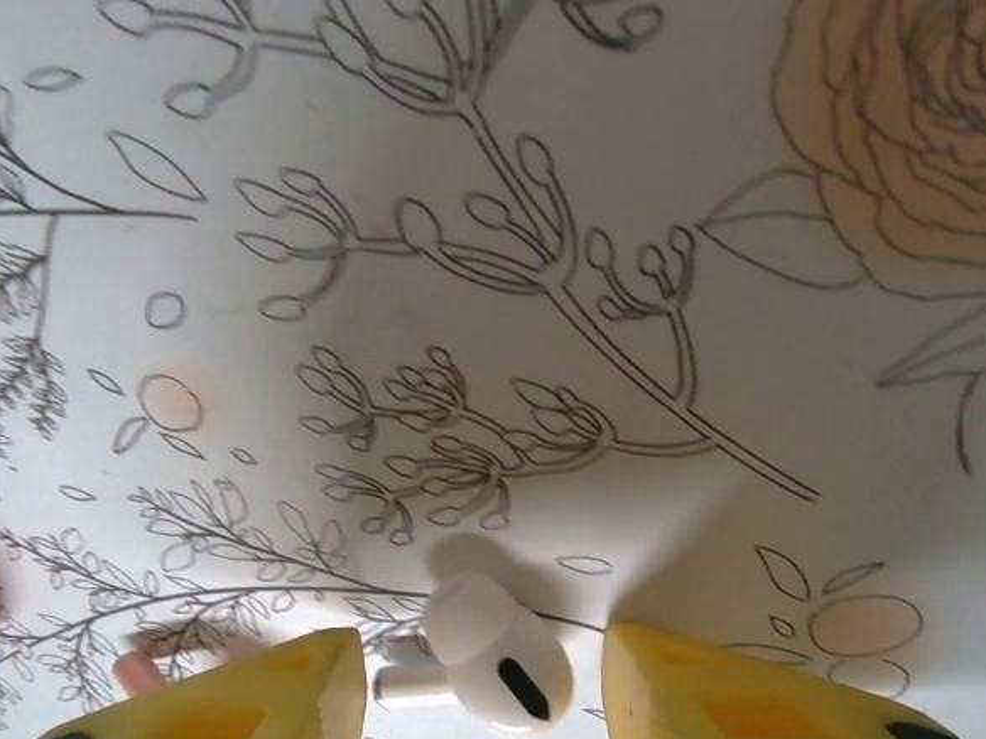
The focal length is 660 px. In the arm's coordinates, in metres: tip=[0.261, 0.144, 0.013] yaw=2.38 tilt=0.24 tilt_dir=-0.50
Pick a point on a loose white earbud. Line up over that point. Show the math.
Loose white earbud: at (497, 650)
Where the gripper would land: (484, 655)
Offset right in the picture ≈ 0.002 m
Offset up in the picture ≈ 0.008 m
Picture right, in the arm's axes = (cos(yaw), sin(yaw)) = (cos(2.38), sin(2.38)) = (-0.724, 0.690)
Picture up, in the arm's axes = (-sin(yaw), cos(yaw)) = (-0.690, -0.724)
Move = offset right × picture right + offset up × picture up = 0.002 × (-0.724, 0.690) + 0.008 × (-0.690, -0.724) = (-0.007, -0.004) m
New position = tip + move = (0.261, 0.144) + (-0.007, -0.004) = (0.254, 0.140) m
Distance to move = √((-0.007)² + (-0.004)²) = 0.008 m
Already lined up (within 0.02 m)? 0.008 < 0.02, so yes
